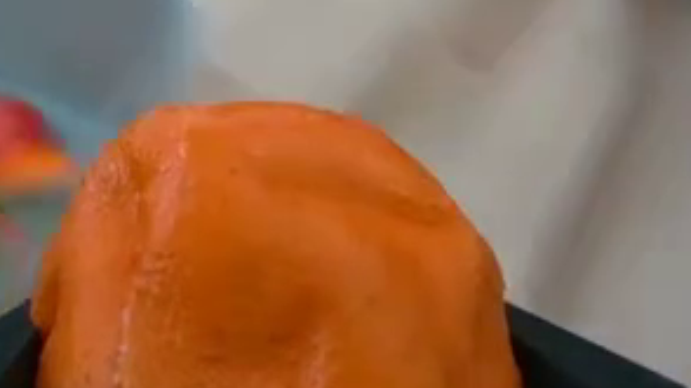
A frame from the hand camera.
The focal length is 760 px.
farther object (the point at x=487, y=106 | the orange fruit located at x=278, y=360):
the point at x=487, y=106
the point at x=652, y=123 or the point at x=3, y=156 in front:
the point at x=3, y=156
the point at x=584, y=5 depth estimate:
16.6 inches
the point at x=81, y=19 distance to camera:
10.3 inches
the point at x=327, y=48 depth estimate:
14.2 inches
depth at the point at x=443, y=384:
3.1 inches
